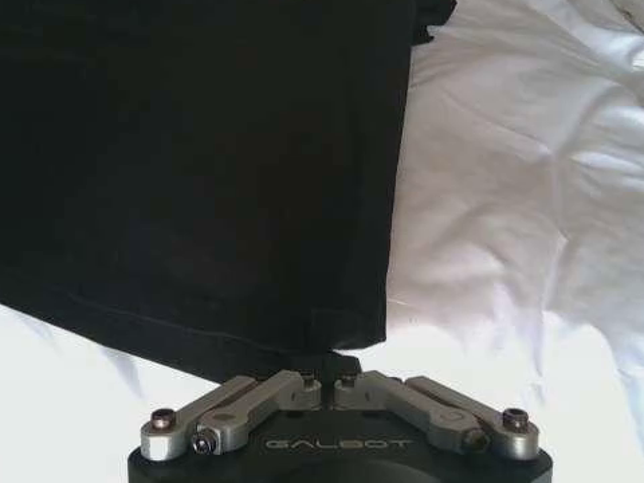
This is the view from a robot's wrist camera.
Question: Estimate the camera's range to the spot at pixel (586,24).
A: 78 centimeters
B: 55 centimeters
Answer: A

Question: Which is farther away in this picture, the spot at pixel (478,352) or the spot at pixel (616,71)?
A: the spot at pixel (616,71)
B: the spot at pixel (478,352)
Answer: A

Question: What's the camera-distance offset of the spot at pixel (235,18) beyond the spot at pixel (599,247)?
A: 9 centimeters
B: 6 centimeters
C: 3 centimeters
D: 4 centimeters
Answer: A

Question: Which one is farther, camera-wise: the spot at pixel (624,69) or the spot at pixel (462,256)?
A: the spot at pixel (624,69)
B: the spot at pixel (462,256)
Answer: A

